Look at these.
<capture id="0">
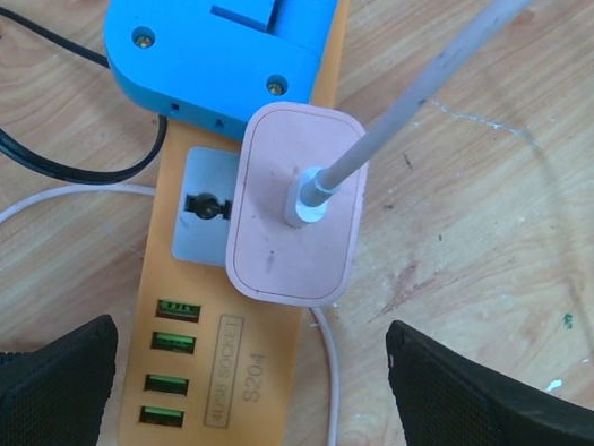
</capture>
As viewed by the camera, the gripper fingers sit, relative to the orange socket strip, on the right.
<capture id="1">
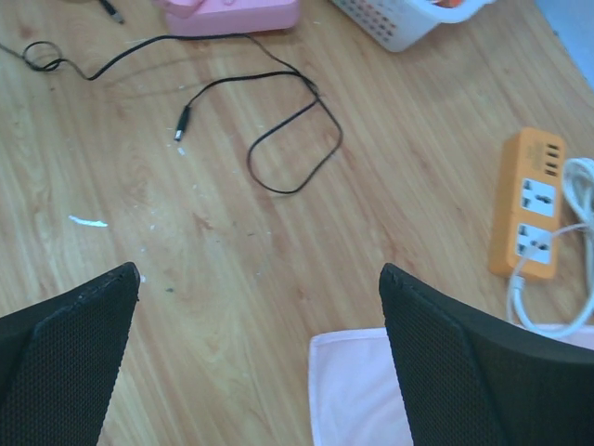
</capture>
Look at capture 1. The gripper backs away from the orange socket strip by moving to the left.
